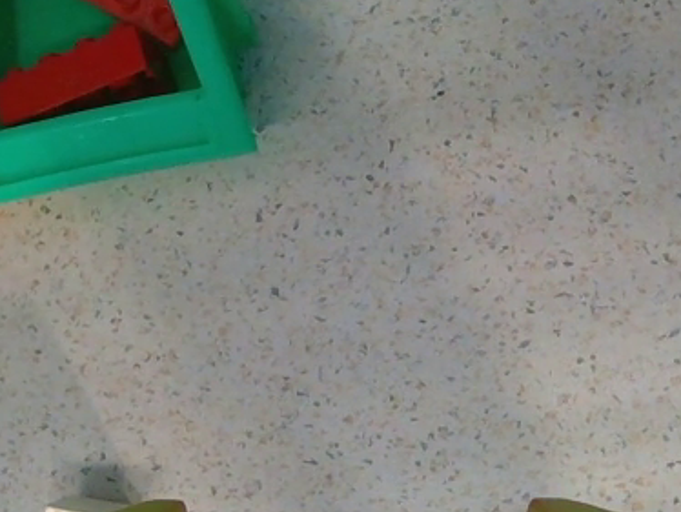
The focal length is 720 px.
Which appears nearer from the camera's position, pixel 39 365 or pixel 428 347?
pixel 428 347

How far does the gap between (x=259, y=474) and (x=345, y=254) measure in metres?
0.09

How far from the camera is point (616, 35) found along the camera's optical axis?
0.27 meters

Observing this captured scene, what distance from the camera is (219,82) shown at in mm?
245

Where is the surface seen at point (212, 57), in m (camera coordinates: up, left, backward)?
(0.066, 0.043, -0.239)

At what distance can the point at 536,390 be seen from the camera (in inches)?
10.40

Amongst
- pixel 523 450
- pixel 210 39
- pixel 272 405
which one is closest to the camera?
pixel 210 39

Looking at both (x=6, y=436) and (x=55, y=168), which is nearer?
(x=55, y=168)

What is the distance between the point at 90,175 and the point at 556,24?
188mm

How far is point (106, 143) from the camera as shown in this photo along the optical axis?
0.857ft

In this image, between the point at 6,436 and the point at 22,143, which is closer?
the point at 22,143

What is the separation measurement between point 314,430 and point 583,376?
0.343 feet

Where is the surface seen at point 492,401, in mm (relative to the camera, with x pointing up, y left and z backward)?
(-55, -57, -267)

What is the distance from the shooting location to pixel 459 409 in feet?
0.88

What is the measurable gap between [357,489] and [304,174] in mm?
126

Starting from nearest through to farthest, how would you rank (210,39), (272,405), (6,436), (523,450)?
(210,39), (523,450), (272,405), (6,436)

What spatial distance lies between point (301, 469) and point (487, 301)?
9.8 cm

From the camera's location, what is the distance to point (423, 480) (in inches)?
10.58

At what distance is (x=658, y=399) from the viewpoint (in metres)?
0.26

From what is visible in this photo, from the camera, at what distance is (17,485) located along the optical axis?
30.1 centimetres

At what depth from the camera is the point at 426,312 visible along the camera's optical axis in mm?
275

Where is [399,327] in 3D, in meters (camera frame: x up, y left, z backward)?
(-0.028, -0.023, -0.277)

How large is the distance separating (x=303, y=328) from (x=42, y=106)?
133 mm
